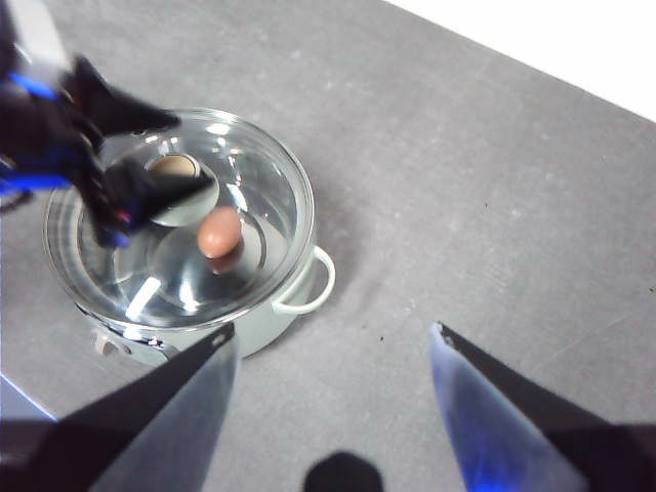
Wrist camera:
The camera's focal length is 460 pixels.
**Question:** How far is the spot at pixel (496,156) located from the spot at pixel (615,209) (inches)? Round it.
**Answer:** 7 inches

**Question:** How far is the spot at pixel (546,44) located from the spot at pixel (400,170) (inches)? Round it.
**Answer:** 12 inches

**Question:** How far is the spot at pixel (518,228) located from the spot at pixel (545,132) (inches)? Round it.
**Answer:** 7 inches

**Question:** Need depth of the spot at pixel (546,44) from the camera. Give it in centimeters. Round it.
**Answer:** 70 centimeters

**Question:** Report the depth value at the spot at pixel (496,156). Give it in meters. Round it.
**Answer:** 0.65 meters

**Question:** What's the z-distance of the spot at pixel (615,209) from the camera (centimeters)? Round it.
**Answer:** 62 centimeters

